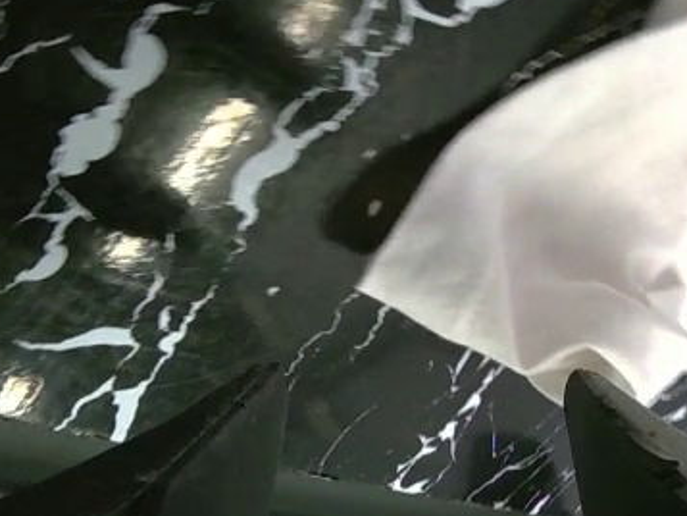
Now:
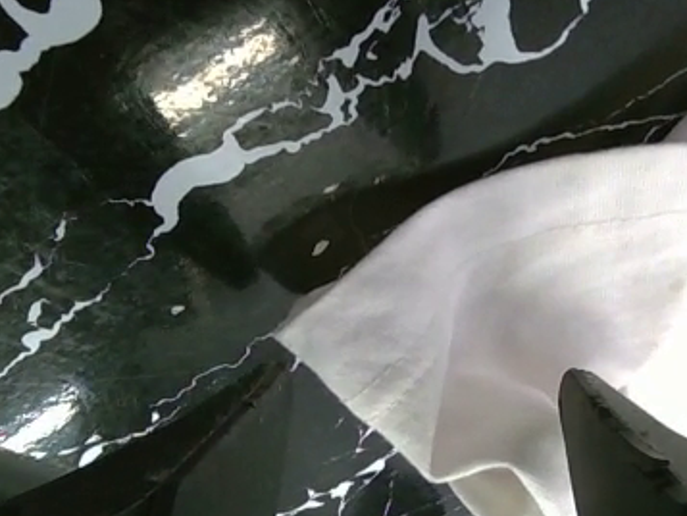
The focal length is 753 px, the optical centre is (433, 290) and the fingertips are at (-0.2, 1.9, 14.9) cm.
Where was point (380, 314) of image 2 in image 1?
[438, 243]
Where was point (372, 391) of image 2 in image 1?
[451, 310]
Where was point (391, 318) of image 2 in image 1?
[448, 244]
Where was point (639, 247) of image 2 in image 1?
[645, 135]
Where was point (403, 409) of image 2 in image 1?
[481, 317]
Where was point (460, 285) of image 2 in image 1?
[498, 206]
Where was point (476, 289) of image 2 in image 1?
[512, 207]
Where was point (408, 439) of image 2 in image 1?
[494, 342]
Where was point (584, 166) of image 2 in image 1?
[573, 75]
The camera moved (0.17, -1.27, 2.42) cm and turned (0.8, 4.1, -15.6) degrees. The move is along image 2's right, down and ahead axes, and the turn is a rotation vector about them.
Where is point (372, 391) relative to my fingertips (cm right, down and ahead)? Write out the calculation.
Match in image 1: (451, 310)
Lens distortion: small
Corrected for the turn = (451, 310) rotated by (-0.8, -4.1, 15.6) degrees = (390, 317)
Parallax in y = 317 − 391 = -74 px
Pixels from centre = 317 − 290 = 27 px
Depth = (focal length × move down − pixels from centre × move ahead) / parallax = (753 × (-1.27) − 27 × 2.42) / (-74) = (-956.31 − 65.34) / (-74) = -1021.65 / (-74) = 13.8 cm
Right of the camera = (x − centre x) × depth / focal length = (372 − 433) × 13.8 / 753 = -1.1 cm
Down from the camera = (y − centre y) × depth / focal length = (391 − 290) × 13.8 / 753 = 1.9 cm
From the fingertips = (right, down, depth) − fingertips = (-1.1, 1.9, 13.8) − (-0.2, 1.9, 14.9) = (-0.9, 0.0, -1.1) cm
Between the fingers? yes
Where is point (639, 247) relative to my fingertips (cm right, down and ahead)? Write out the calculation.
Match in image 1: (645, 135)
Lens distortion: small
Corrected for the turn = (645, 135) rotated by (-0.8, -4.1, 15.6) degrees = (620, 203)
Parallax in y = 203 − 247 = -44 px
Pixels from centre = 203 − 290 = -87 px
Depth = (focal length × move down − pixels from centre × move ahead) / parallax = (753 × (-1.27) − (-87) × 2.42) / (-44) = (-956.31 − (-210.54)) / (-44) = -745.77 / (-44) = 16.9 cm
Right of the camera = (x − centre x) × depth / focal length = (639 − 433) × 16.9 / 753 = 4.6 cm
Down from the camera = (y − centre y) × depth / focal length = (247 − 290) × 16.9 / 753 = -1.0 cm
From the fingertips = (right, down, depth) − fingertips = (4.6, -1.0, 16.9) − (-0.2, 1.9, 14.9) = (4.8, -2.9, 2.0) cm
Between the fingers? no
